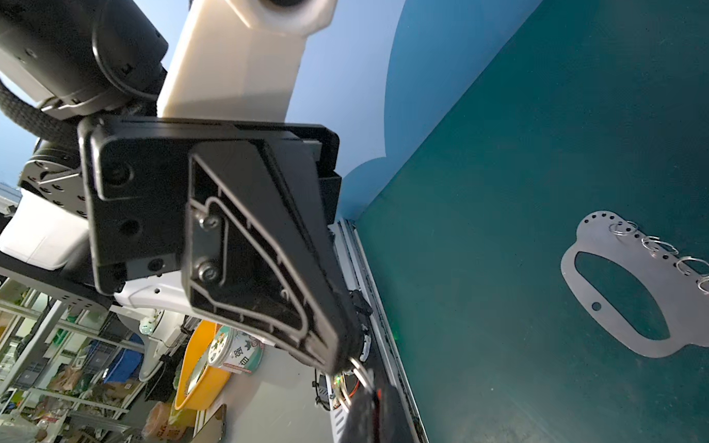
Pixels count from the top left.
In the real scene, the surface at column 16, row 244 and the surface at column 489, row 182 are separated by 0.51 m, point to point.
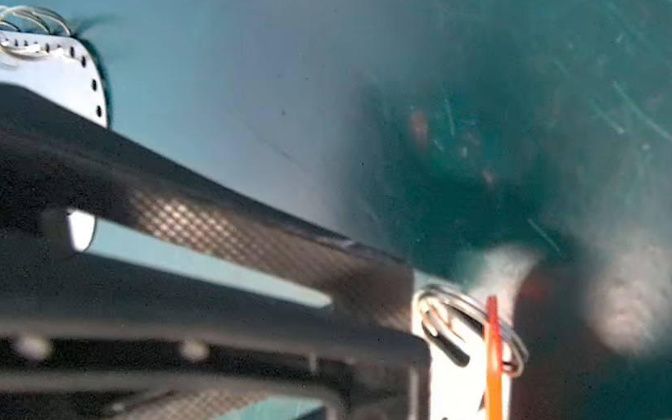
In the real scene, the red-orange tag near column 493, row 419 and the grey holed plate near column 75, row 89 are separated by 0.20 m, point to point.
